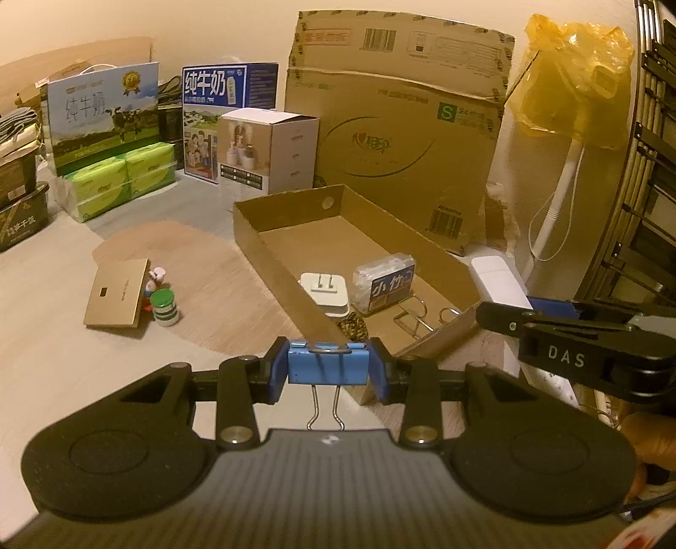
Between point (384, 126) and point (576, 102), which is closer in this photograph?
point (384, 126)

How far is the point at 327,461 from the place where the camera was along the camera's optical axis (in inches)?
2.06

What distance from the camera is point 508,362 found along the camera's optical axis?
34.4 centimetres

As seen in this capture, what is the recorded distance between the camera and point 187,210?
1.829 ft

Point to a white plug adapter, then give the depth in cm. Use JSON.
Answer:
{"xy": [325, 290], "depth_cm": 36.6}

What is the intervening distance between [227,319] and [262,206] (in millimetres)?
206

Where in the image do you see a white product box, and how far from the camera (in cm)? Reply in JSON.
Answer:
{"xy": [271, 151], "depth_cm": 46.4}

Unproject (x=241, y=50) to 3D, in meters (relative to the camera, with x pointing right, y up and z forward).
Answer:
(-0.408, 0.998, 1.154)

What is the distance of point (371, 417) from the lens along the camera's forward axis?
271 millimetres

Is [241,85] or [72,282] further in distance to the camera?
[241,85]

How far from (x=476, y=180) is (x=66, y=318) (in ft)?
2.084

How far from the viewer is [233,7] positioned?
104.9 cm

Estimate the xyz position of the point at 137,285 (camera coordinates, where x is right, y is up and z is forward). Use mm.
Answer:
(-221, -21, 314)

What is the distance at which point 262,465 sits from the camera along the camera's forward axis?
0.165 ft

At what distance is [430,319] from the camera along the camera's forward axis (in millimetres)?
392

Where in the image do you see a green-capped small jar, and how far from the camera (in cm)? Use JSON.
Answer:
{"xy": [163, 308], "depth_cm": 31.6}

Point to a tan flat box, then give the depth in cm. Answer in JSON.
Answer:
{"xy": [115, 297], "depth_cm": 30.7}

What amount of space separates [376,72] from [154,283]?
1.515ft

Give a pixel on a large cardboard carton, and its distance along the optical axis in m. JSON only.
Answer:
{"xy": [396, 139], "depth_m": 0.486}

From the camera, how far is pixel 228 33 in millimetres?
1133

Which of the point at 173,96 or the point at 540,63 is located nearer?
the point at 540,63

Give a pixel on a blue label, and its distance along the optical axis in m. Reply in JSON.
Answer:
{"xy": [387, 286], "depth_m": 0.377}

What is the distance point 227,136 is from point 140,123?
280mm
